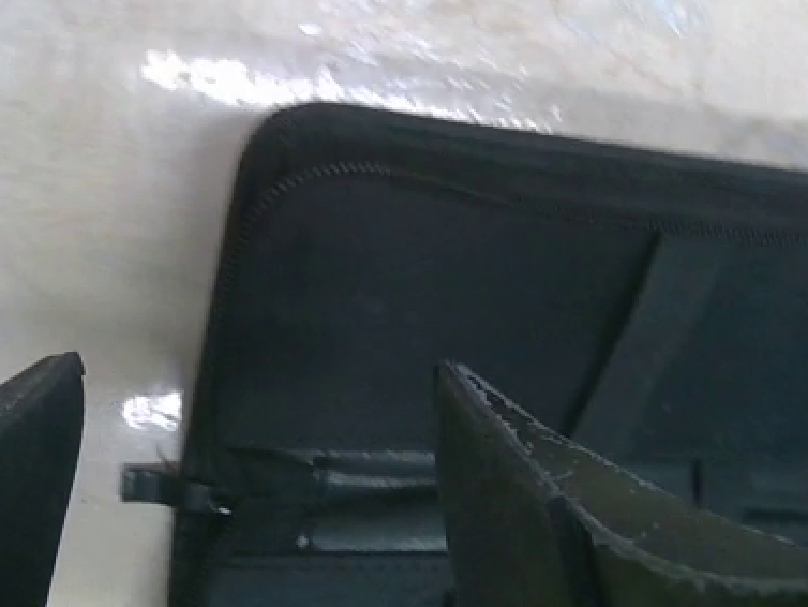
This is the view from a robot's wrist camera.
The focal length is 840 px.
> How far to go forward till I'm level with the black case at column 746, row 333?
Around 49 mm to go.
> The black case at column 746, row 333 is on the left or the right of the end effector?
Right!
